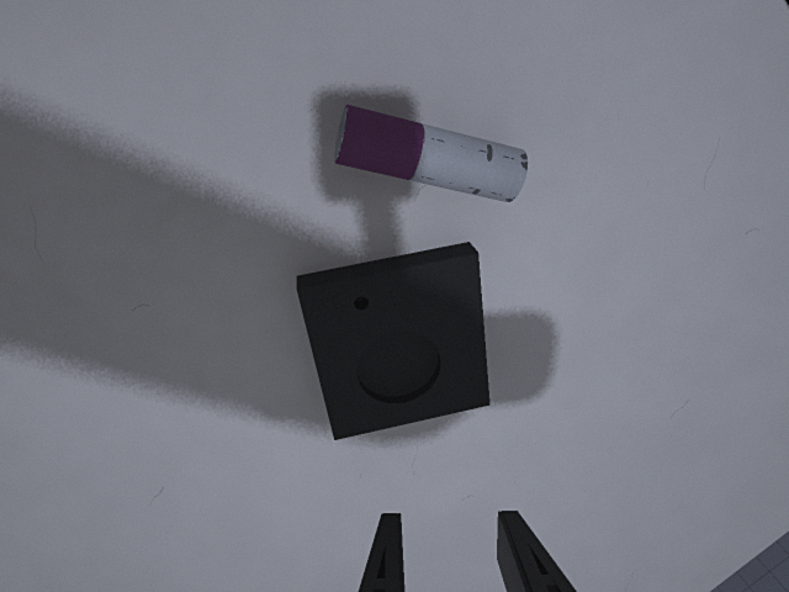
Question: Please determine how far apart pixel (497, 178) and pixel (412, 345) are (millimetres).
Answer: 83

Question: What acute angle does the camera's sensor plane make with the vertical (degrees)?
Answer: 63

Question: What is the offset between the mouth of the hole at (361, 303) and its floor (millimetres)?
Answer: 8

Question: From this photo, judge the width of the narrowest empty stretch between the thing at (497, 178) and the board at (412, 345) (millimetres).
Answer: 22

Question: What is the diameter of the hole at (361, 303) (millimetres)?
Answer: 6

